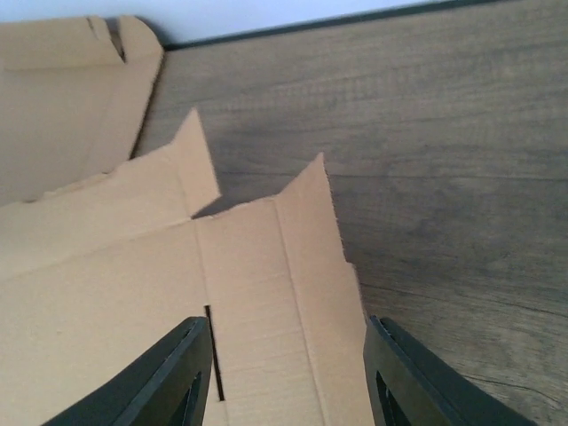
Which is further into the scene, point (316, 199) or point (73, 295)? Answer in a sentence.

Measured from the camera, the farther of point (316, 199) and point (73, 295) is point (73, 295).

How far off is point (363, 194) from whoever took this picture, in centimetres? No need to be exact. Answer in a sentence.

The depth at point (363, 194) is 25 centimeters.

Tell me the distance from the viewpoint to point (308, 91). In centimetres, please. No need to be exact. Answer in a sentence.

In this image, the depth of point (308, 91) is roughly 32 centimeters.

